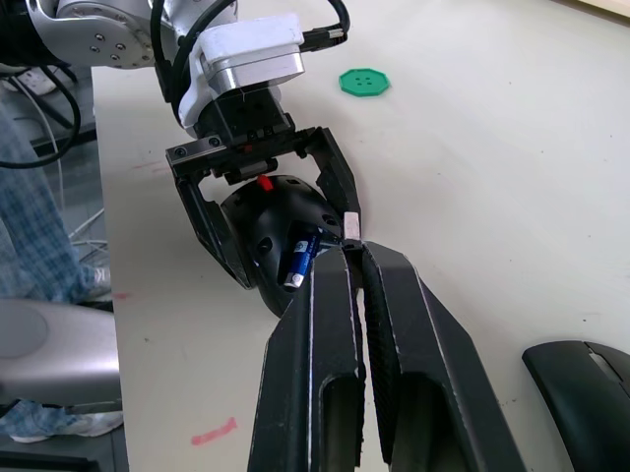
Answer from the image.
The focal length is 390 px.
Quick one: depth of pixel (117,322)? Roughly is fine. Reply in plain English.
It's roughly 21cm from the lens.

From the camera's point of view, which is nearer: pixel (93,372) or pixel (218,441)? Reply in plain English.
That would be pixel (218,441).

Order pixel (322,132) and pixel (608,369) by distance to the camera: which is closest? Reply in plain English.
Pixel (608,369) is closer to the camera.

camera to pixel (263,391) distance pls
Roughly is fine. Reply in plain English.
I'd say 6cm.

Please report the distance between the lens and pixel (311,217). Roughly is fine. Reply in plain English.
Estimated at 22cm.

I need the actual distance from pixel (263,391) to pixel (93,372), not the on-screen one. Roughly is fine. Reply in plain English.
That's roughly 39cm.

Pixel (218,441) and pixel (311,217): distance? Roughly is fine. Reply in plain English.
The distance is about 12cm.

